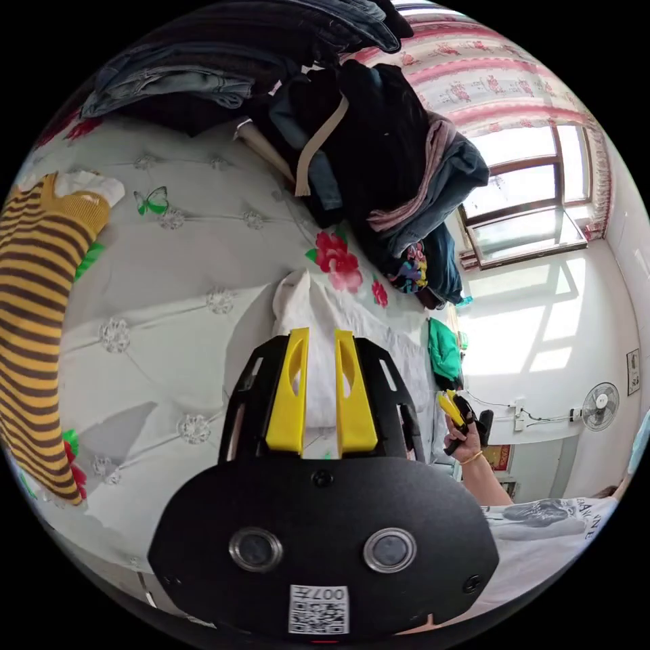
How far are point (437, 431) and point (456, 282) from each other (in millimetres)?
711

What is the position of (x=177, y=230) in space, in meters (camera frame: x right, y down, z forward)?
(-0.198, -0.133, 0.185)

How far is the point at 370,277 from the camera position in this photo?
53.6 centimetres

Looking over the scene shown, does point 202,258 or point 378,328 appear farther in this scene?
point 378,328

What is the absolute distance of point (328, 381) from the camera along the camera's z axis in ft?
1.106

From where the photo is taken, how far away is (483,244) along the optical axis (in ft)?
6.073

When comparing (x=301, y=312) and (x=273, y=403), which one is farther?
(x=301, y=312)

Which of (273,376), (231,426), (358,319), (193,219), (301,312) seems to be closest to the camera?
(231,426)

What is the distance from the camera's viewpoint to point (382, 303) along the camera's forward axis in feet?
1.859

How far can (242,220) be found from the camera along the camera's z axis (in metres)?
0.261

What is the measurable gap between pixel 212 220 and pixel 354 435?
0.314 m

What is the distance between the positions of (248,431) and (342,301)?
37.3 centimetres

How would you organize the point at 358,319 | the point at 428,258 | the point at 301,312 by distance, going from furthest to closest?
the point at 428,258, the point at 358,319, the point at 301,312

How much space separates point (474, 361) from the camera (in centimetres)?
189.4

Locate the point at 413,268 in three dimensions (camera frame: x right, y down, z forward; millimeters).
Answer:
(283, -205, 568)

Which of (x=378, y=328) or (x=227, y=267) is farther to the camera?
(x=378, y=328)

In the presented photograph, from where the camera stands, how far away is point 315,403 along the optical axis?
12.08 inches

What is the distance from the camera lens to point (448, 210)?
305 mm

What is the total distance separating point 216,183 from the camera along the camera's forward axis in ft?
0.743

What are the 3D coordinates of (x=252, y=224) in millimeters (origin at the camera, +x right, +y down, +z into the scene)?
(-125, -178, 276)

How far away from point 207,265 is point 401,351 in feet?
1.871

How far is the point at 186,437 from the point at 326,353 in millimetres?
258

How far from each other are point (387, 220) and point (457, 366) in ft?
2.785
